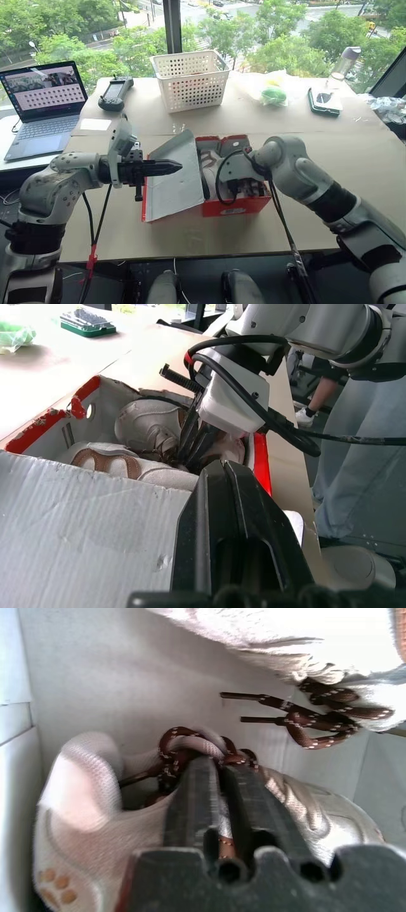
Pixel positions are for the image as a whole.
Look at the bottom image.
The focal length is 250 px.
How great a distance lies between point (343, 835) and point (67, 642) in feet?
0.481

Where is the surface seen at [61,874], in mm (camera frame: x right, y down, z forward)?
(-47, 39, 84)

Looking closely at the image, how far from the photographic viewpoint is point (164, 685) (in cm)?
12.7

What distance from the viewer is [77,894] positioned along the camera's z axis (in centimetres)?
8.6

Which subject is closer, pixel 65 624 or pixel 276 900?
pixel 276 900

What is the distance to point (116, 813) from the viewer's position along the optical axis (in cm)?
9.0

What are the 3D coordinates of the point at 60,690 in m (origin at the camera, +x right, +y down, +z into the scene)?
(-0.064, -0.032, 0.115)

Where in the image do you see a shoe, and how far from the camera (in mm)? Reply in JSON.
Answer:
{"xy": [95, 817], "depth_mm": 87}

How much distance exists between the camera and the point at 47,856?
86 mm

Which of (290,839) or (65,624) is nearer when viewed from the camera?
(290,839)

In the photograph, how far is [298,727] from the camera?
12.3 cm

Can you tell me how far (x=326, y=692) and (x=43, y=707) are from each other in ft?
0.432

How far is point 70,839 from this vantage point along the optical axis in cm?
8.5

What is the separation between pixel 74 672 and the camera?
11.4 cm

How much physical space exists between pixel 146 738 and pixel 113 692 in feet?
0.092

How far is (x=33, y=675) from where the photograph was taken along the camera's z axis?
4.32 inches

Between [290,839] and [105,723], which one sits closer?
[290,839]

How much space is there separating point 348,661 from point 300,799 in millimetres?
58
